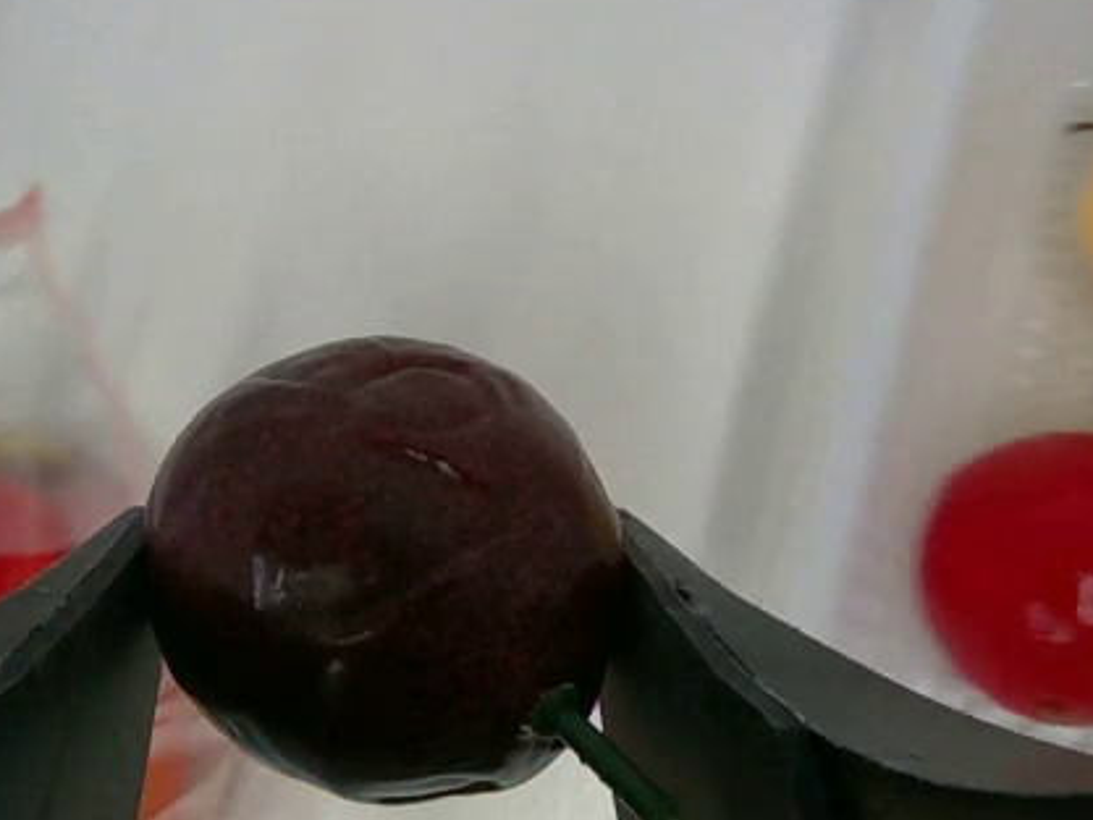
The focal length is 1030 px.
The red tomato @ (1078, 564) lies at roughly 24.9cm from the camera.
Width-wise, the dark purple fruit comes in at 5.4cm.
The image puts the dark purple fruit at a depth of 10.4cm.
